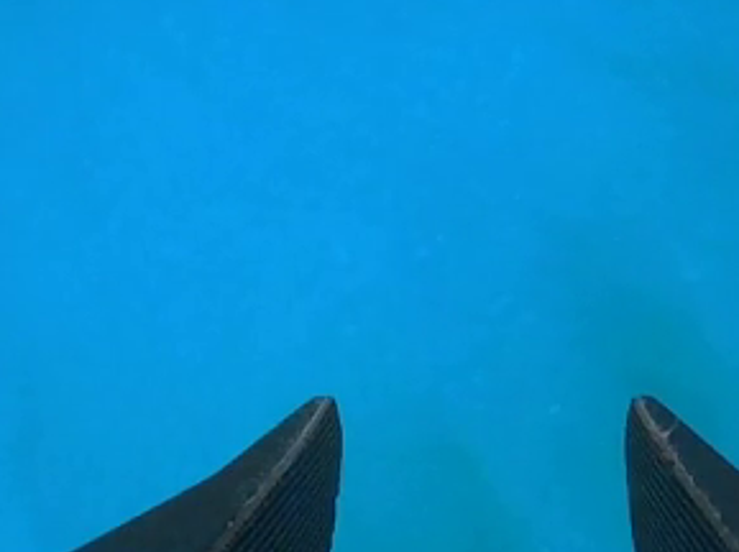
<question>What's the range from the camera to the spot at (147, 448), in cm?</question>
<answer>29.5 cm</answer>
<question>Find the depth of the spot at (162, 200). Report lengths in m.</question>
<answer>0.304 m</answer>
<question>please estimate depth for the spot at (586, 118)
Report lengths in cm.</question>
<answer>26.0 cm</answer>
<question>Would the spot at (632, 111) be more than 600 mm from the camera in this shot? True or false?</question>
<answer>false</answer>
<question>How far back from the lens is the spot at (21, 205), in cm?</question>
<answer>32.2 cm</answer>
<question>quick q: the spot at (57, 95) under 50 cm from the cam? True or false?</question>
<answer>true</answer>
